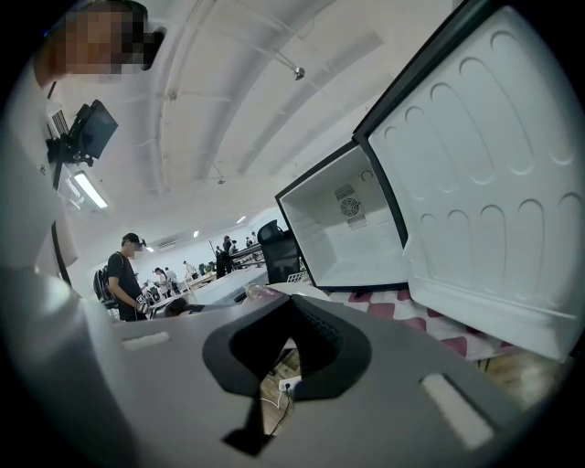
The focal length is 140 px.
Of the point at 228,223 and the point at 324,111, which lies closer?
the point at 324,111

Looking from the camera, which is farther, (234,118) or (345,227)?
(234,118)

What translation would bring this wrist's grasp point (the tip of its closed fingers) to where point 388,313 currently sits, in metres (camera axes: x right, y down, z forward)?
(0.291, 0.190, 0.219)

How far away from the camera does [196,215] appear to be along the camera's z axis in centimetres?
419.8

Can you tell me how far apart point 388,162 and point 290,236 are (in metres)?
0.931

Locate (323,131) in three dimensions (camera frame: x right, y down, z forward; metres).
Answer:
(0.985, -3.178, 3.783)

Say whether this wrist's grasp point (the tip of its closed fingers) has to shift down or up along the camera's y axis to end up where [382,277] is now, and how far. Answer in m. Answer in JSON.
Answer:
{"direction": "down", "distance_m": 0.110}

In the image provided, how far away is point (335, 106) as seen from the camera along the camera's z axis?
2859mm

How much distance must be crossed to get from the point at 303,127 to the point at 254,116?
60.35 inches

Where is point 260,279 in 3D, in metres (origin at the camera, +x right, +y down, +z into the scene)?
(-0.328, 0.508, 1.388)

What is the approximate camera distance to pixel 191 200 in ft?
13.050

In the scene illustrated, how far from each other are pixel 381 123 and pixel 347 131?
4.712 m

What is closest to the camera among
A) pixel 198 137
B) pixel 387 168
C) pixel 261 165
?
pixel 387 168

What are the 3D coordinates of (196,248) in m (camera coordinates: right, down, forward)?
(-3.982, 0.721, 5.101)

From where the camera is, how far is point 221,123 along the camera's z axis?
2.431m

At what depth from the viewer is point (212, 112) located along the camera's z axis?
2070 mm

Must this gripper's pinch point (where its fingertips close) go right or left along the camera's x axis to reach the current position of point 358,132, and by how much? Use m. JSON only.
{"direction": "right", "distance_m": 0.166}

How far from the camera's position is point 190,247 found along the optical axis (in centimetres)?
501.4

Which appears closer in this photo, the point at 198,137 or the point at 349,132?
the point at 198,137

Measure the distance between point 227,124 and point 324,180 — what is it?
3370 millimetres

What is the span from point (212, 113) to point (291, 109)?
1.828 m

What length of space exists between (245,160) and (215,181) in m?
1.324

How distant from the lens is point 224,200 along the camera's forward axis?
4600 mm

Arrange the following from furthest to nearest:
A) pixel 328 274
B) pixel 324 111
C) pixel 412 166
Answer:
pixel 324 111
pixel 328 274
pixel 412 166

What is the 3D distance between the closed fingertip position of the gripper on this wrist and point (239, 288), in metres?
1.332

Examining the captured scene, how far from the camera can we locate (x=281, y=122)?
308.0 cm

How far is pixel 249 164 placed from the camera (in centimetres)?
432.6
